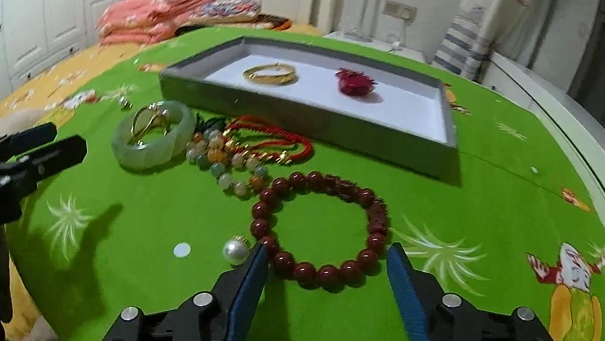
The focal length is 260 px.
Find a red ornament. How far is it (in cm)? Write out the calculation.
Position in the image: (354, 84)
Edges: (338, 80), (373, 88)
Size in pixels = √((373 - 338)² + (88 - 80)²) = 36 px
Physical size ≈ 3.8 cm
Depth = focal length · physical size / size in pixels = 260 · 3.8 / 36 = 27.4 cm
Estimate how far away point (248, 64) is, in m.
0.313
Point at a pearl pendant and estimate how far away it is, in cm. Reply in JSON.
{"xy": [235, 250], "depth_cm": 12.1}
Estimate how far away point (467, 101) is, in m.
0.346
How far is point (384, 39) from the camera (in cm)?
124.7
